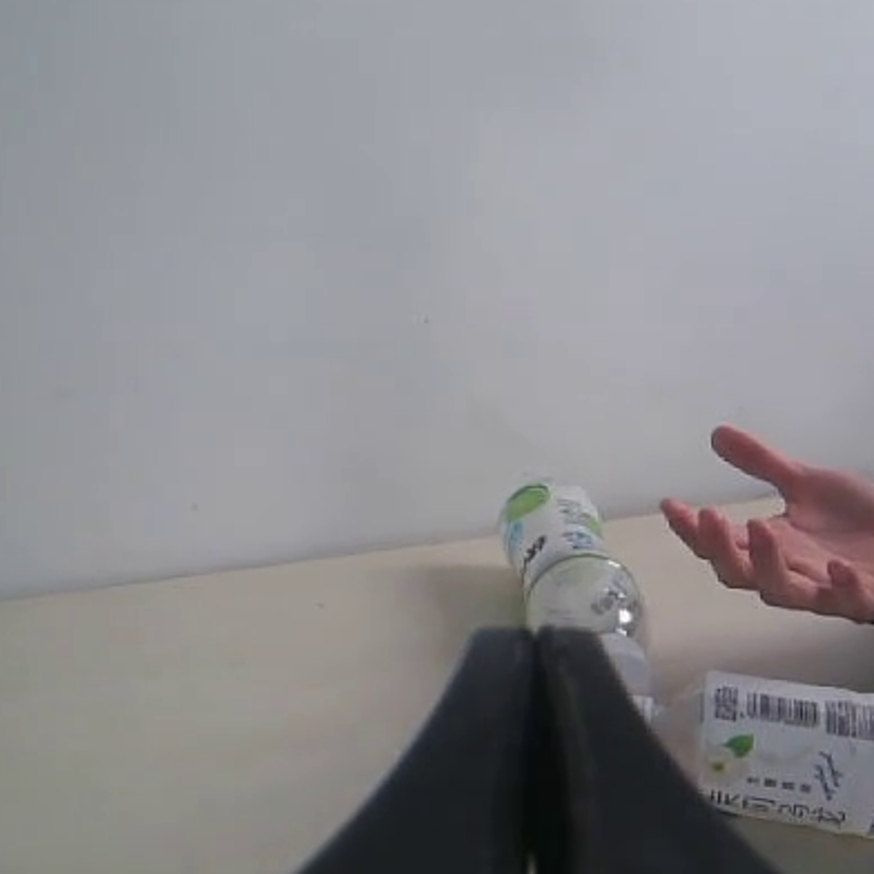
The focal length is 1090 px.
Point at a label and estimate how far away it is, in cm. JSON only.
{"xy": [549, 520], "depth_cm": 68.6}
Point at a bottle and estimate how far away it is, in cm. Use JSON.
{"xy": [821, 756], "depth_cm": 48.7}
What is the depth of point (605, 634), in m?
0.560
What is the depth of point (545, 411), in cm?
80.2
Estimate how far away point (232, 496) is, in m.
0.718
